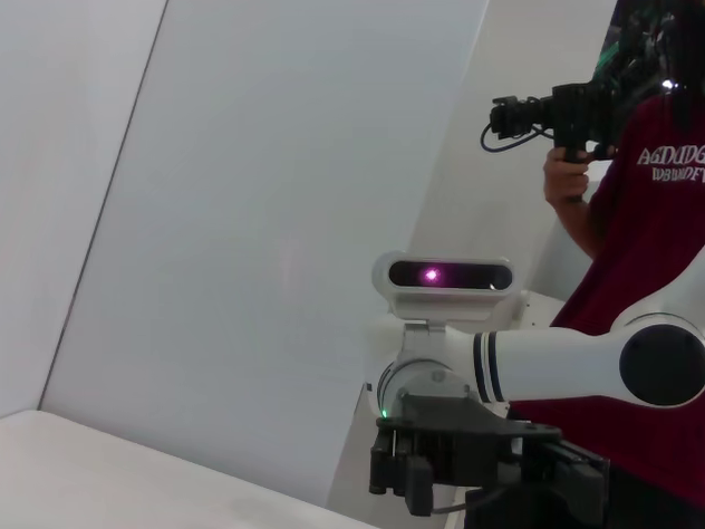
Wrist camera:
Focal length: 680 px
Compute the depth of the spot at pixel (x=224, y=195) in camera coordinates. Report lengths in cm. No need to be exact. 88 cm
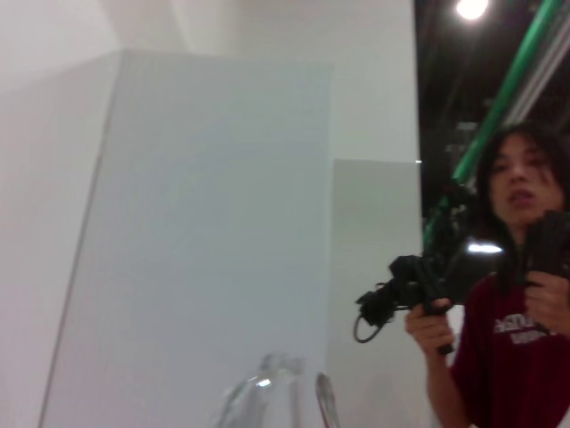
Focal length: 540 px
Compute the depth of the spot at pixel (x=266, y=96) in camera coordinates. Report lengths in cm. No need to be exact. 95 cm
